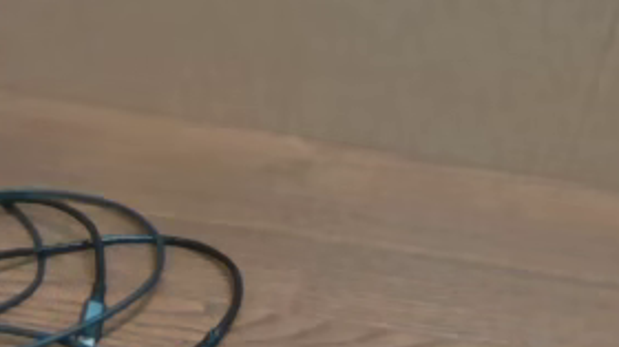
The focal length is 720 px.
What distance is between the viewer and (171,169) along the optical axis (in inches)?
21.59

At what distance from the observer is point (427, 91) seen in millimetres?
602

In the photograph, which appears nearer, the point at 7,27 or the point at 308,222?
the point at 308,222

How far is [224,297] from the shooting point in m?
0.408

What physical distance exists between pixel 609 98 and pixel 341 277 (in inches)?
11.73

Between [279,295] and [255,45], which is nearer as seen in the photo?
[279,295]

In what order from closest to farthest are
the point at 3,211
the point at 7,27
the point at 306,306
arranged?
1. the point at 306,306
2. the point at 3,211
3. the point at 7,27

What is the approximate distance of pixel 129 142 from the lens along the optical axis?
1.918ft

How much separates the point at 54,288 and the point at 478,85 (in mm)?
364

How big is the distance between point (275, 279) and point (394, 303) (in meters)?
0.073

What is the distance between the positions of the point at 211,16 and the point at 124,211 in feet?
0.656

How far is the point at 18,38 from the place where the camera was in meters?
0.636

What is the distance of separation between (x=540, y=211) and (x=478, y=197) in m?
0.050

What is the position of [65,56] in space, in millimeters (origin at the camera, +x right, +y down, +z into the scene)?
(-201, -96, 636)

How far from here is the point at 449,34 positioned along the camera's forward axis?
0.582 metres

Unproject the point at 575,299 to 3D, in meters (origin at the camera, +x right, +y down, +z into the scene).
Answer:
(0.172, 0.081, 0.442)

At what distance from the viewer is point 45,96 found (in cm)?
65.0

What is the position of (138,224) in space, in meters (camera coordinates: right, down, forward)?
(-0.107, 0.033, 0.471)

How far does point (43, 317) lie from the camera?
0.378 m

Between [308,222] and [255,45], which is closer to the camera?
[308,222]

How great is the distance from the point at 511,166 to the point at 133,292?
356 millimetres

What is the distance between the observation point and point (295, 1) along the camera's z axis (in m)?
0.590

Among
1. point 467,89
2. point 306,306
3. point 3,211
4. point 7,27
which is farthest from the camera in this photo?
point 7,27
